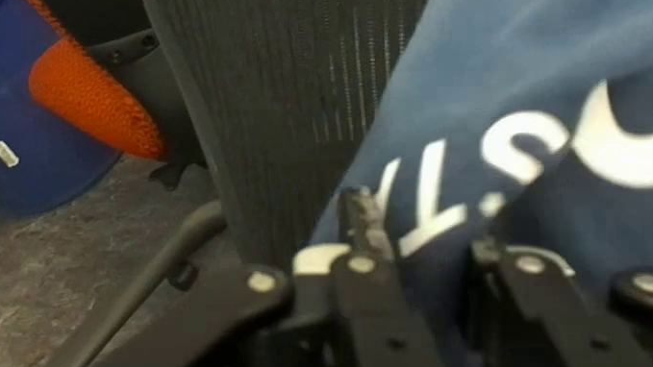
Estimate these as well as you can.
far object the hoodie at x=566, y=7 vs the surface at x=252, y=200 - the surface at x=252, y=200
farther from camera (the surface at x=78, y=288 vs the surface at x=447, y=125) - the surface at x=78, y=288
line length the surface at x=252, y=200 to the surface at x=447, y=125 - 38.0cm
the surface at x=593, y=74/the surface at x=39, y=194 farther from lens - the surface at x=39, y=194
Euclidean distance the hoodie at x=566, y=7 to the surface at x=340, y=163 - 31.8cm
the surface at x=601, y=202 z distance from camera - 15.9cm
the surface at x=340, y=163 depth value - 47.5cm
